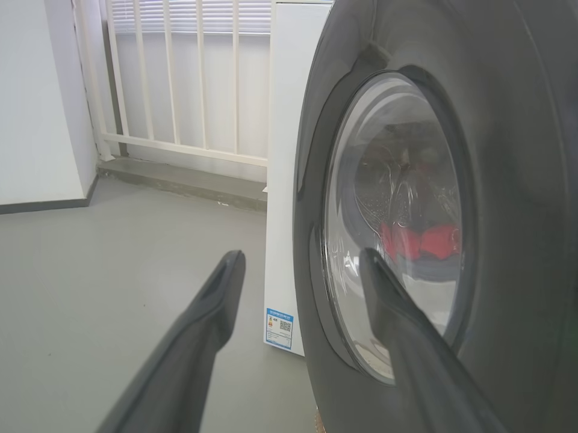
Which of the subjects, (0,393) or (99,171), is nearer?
(0,393)

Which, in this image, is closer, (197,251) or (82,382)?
(82,382)

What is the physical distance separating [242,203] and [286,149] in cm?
95.0

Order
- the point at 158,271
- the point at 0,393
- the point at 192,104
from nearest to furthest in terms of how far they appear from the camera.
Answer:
the point at 0,393 → the point at 158,271 → the point at 192,104

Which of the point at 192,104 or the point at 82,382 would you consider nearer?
the point at 82,382

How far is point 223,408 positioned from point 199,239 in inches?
26.92

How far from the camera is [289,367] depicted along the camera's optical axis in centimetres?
68.9

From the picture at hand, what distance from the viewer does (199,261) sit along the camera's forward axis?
1.04 metres

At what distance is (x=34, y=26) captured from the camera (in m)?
1.10

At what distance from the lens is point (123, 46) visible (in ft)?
4.16

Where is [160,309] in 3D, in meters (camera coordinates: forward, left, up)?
(0.836, 0.357, -0.260)

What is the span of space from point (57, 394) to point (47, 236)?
810 mm

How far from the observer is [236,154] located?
4.431 ft

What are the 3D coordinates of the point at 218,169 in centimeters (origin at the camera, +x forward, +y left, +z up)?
(154.7, 36.8, 24.4)

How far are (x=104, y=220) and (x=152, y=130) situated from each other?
47.1 centimetres

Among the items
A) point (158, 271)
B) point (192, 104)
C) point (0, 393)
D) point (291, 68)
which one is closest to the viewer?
point (291, 68)

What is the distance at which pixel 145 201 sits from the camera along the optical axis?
1493mm

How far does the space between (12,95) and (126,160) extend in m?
0.56

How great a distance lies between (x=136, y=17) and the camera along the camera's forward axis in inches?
46.46

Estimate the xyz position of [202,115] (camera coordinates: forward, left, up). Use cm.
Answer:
(129.2, 37.8, 44.0)

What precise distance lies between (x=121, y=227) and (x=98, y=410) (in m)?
0.84

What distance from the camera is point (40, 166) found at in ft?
4.27

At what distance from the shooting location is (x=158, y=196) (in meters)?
1.55
